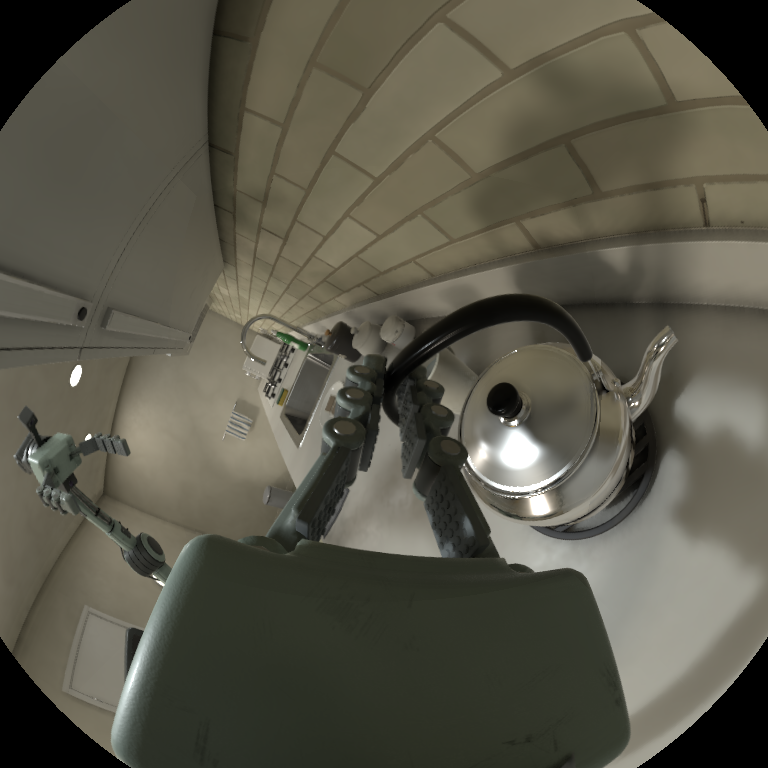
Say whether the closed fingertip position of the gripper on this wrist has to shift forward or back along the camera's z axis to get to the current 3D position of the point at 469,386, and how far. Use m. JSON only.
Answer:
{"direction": "forward", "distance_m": 0.212}

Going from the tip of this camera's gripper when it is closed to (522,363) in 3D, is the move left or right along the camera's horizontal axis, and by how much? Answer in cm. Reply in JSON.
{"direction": "right", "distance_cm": 9.3}

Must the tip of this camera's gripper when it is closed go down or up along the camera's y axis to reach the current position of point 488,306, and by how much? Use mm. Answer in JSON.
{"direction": "up", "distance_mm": 35}

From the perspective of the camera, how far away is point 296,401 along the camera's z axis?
1413 millimetres

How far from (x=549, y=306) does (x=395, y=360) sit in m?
0.079

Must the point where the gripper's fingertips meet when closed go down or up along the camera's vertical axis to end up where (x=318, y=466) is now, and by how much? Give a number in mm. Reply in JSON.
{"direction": "down", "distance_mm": 22}

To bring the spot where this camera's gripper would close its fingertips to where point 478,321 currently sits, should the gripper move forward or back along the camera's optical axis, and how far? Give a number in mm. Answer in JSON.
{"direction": "back", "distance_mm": 42}

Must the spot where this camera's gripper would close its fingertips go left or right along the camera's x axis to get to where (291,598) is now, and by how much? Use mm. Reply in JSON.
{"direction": "left", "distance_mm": 18}

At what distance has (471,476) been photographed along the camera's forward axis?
18.5 centimetres

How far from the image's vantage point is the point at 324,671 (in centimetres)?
2.1

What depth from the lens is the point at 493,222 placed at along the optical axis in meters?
0.269

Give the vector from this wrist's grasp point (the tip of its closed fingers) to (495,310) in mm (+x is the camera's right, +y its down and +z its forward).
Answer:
(41, -33, -45)

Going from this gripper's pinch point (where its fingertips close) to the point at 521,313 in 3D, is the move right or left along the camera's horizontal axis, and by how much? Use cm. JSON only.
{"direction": "right", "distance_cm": 5.2}

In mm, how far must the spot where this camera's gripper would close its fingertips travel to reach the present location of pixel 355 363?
691

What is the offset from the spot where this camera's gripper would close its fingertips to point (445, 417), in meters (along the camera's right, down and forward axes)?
(0.021, 0.011, -0.037)

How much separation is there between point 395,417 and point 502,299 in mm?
95

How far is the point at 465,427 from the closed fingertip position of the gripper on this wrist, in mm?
87

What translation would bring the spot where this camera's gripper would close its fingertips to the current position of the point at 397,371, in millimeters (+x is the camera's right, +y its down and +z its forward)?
(2, -9, -13)

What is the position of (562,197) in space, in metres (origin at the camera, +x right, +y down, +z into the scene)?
(0.172, -0.179, 0.185)
